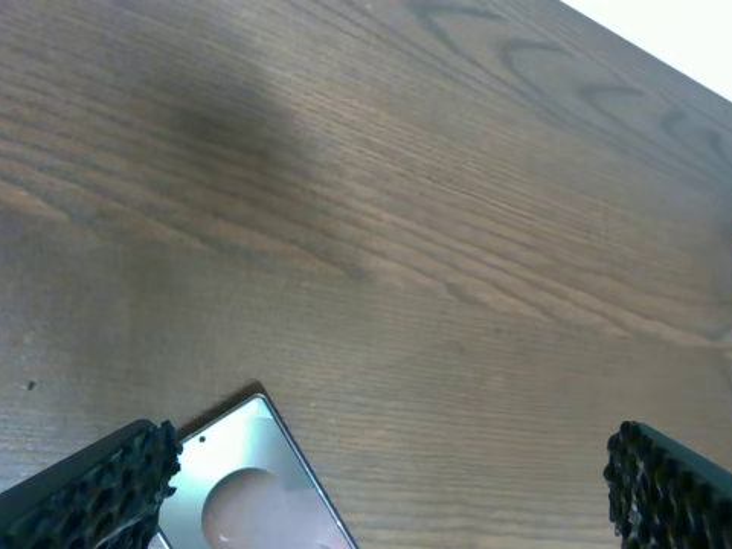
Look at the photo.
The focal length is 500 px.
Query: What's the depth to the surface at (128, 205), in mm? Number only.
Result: 285
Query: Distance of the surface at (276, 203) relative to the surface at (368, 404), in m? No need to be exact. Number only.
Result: 0.14
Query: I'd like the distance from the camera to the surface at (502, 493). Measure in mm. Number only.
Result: 345
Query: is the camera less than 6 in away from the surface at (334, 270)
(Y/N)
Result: N
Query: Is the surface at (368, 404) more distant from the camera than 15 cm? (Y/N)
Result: Y
